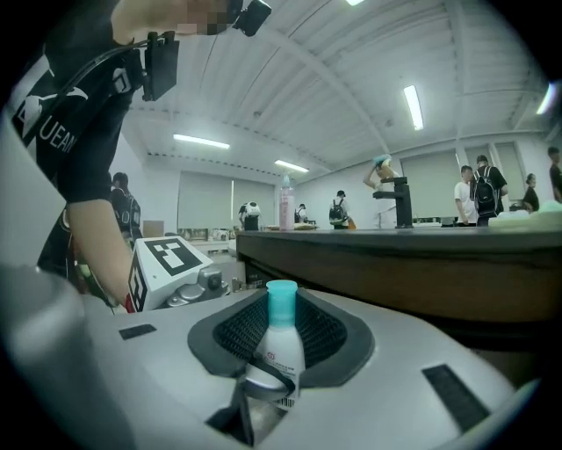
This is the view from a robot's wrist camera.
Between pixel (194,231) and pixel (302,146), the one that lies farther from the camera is pixel (194,231).
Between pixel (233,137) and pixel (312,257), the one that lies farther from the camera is pixel (233,137).
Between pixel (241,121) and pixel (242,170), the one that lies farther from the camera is pixel (242,170).
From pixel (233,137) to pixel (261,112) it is 91 centimeters.
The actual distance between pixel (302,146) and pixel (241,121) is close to 160 centimeters.
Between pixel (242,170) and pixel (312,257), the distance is 480 centimeters.
